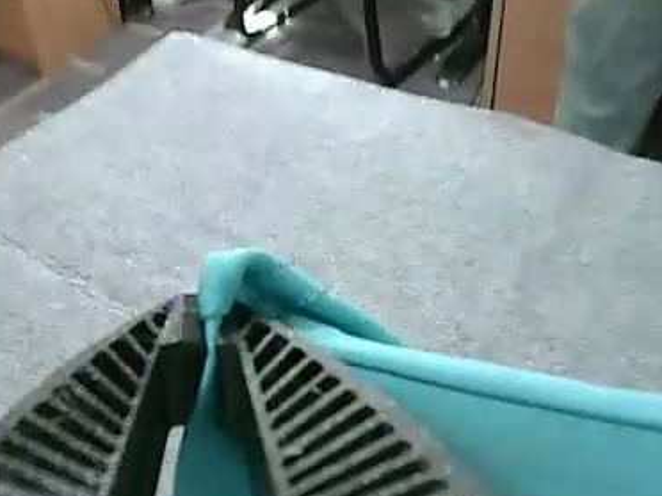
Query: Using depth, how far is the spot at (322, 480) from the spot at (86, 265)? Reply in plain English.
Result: Approximately 44.0 cm.
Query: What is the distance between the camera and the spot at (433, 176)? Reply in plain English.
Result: The camera is 56.2 cm from the spot at (433, 176).
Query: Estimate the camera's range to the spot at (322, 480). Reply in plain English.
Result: Its depth is about 9.1 cm.
